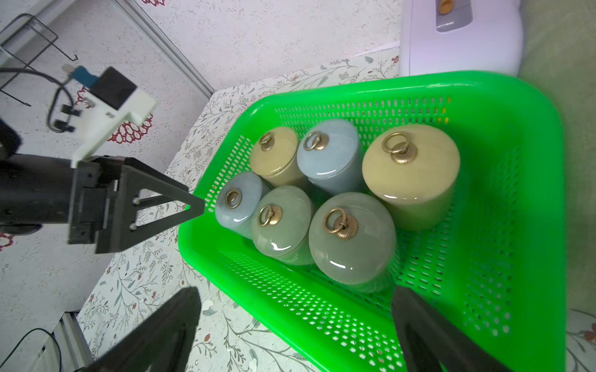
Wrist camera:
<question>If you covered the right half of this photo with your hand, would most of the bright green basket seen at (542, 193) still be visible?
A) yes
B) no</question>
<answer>B</answer>
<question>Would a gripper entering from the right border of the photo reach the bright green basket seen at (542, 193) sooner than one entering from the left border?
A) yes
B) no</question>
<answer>A</answer>
